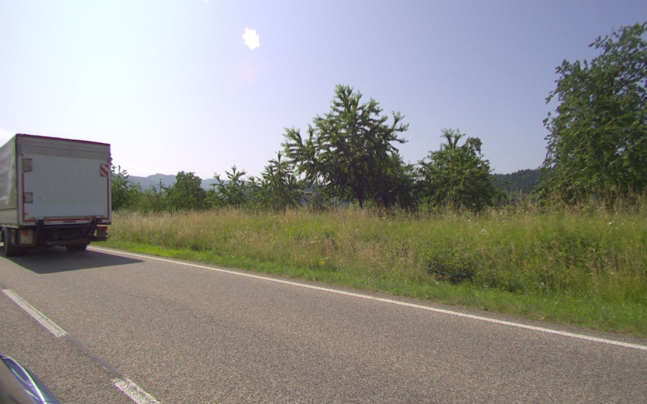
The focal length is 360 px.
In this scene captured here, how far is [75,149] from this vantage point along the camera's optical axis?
10.4 metres

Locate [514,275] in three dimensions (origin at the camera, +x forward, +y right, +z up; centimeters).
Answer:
(714, 378, -141)

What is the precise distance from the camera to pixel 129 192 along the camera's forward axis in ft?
37.9

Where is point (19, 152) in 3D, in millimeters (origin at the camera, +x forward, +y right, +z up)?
(10181, -8595, 1354)

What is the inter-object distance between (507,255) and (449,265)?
1332 mm

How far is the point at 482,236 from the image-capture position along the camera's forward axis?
904 cm

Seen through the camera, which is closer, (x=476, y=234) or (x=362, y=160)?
(x=476, y=234)

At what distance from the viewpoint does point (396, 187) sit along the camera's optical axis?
19.3 metres

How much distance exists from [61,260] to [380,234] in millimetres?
10096

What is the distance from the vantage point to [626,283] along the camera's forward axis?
607cm

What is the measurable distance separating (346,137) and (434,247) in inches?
467

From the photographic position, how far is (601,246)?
7246 millimetres

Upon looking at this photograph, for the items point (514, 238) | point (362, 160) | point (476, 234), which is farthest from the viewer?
point (362, 160)

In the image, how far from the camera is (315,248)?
34.7ft

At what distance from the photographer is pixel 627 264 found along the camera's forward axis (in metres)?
6.73

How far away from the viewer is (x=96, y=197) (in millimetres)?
10975

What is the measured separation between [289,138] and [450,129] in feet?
28.7

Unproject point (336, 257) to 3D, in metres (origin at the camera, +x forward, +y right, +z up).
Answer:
(9.18, 0.34, -1.37)

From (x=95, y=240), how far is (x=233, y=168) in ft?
68.9

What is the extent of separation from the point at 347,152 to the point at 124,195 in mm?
11758

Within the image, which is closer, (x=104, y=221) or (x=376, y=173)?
(x=104, y=221)

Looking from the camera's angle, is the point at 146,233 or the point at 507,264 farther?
the point at 146,233

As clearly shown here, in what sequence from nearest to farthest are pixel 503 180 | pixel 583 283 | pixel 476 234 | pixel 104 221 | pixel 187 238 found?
pixel 583 283, pixel 476 234, pixel 104 221, pixel 187 238, pixel 503 180
